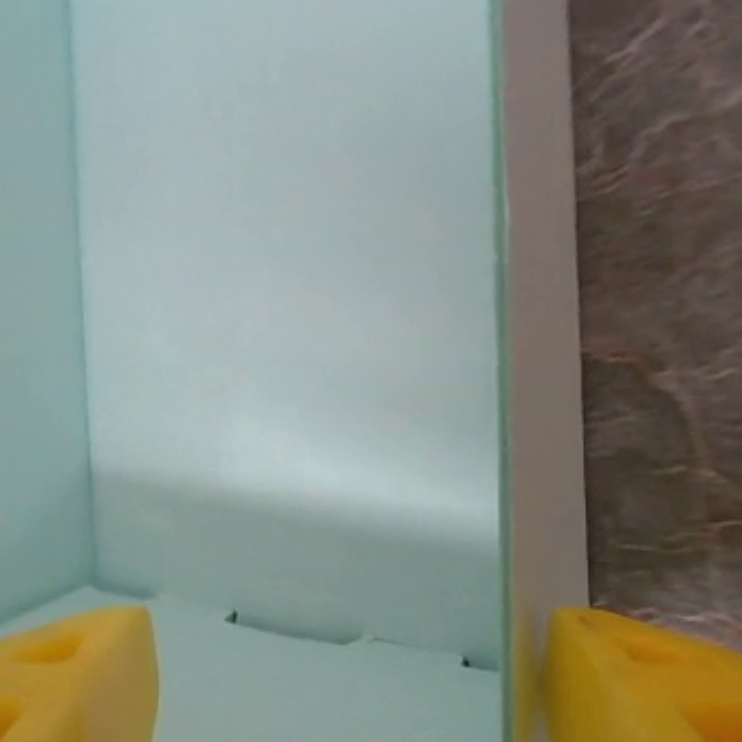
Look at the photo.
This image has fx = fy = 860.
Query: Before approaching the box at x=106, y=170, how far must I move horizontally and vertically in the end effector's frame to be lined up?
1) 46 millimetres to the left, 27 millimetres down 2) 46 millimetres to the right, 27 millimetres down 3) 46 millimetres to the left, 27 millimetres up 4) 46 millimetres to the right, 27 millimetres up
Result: 3
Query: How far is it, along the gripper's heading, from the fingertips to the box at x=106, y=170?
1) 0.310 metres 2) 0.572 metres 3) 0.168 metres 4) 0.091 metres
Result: 4
